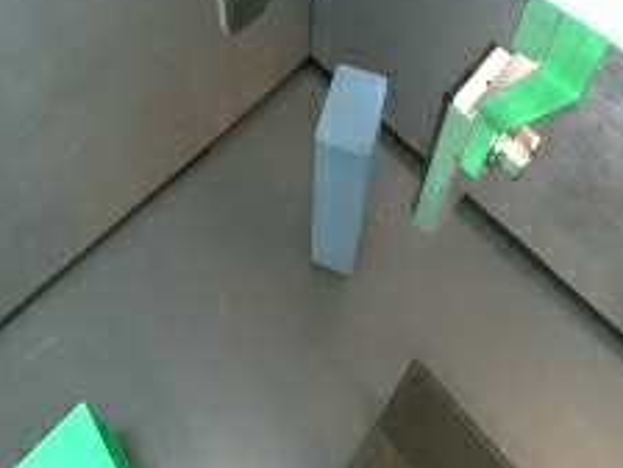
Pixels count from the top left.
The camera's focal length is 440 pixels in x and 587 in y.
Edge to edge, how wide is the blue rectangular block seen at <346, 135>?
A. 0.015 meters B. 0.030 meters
B

